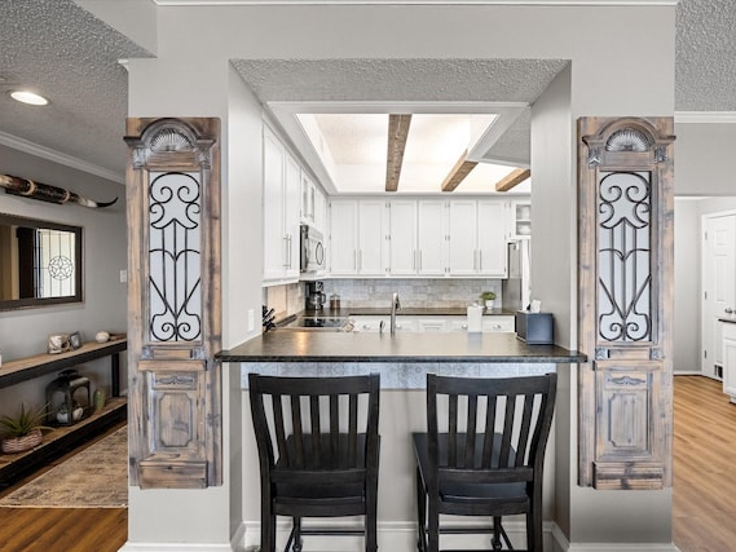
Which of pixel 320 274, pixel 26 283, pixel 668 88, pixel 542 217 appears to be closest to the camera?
pixel 668 88

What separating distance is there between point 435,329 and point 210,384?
353 centimetres

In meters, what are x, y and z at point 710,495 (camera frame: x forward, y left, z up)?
(2.78, -2.12, -1.36)

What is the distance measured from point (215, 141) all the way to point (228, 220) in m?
0.35

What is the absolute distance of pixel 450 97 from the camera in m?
2.40

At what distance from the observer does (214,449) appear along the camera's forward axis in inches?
82.1

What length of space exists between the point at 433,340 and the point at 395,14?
1553 mm

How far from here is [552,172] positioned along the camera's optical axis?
2.23 meters

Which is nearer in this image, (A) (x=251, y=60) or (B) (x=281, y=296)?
(A) (x=251, y=60)

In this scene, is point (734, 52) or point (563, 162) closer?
point (563, 162)

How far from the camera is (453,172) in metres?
4.41

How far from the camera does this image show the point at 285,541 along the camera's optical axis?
230cm

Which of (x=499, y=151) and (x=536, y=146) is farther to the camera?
(x=499, y=151)

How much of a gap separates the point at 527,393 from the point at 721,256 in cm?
557

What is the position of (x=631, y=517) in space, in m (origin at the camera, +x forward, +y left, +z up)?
(2.01, -1.18, -1.08)

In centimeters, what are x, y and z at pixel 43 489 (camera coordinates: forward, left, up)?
(309, 211, -139)

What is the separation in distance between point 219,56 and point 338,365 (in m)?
1.52

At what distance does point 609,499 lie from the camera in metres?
2.01

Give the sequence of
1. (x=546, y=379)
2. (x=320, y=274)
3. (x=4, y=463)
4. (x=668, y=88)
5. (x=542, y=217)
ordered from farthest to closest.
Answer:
(x=320, y=274) → (x=4, y=463) → (x=542, y=217) → (x=668, y=88) → (x=546, y=379)

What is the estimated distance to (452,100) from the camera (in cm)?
243

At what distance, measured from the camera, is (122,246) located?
504 centimetres

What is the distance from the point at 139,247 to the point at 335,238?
3.67 meters

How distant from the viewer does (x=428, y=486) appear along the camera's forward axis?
67.2 inches
